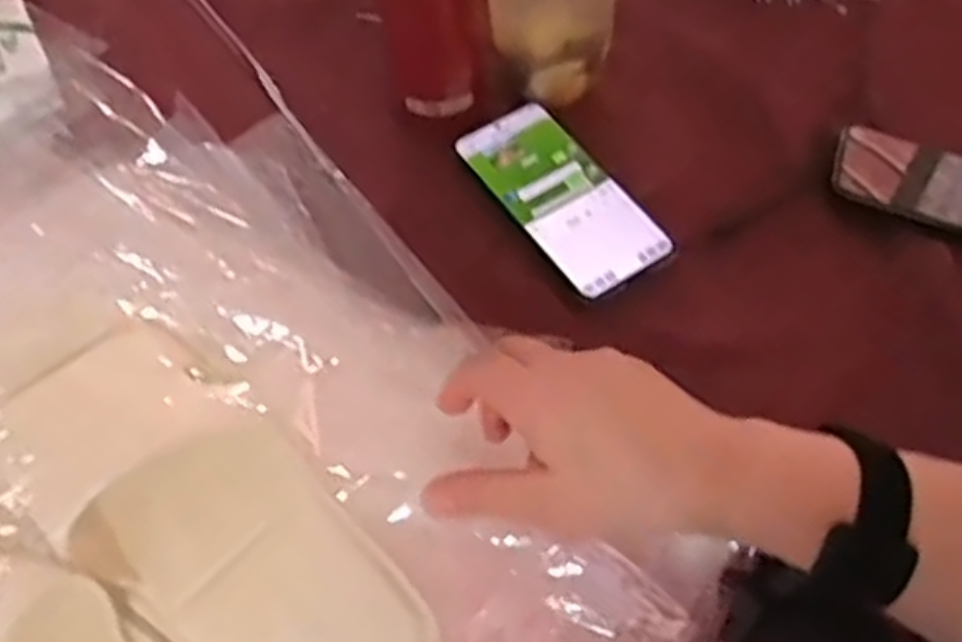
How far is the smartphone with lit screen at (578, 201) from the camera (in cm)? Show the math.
Opposite edges: (497, 118), (635, 277)
True size ≈ 13.8 cm
Size in pixels = √((635 − 497)² + (277 − 118)²) = 211 px
Focal length ≈ 1000 px
Depth = focal length × true size ÷ size in pixels = 1000 × 13.8 ÷ 211 = 65.4 cm
